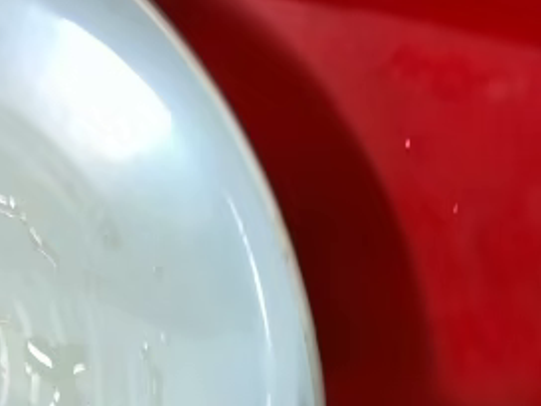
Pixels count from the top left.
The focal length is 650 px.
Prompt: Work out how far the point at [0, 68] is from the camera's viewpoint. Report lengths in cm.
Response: 12.1 centimetres.

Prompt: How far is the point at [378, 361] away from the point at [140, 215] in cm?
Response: 4.9 centimetres.

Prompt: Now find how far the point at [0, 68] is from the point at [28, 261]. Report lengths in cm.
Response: 3.7 centimetres.

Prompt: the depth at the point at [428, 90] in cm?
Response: 10.2 centimetres.

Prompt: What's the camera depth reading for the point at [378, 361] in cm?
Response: 10.9 centimetres.

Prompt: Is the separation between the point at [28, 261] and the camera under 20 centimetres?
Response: Yes.

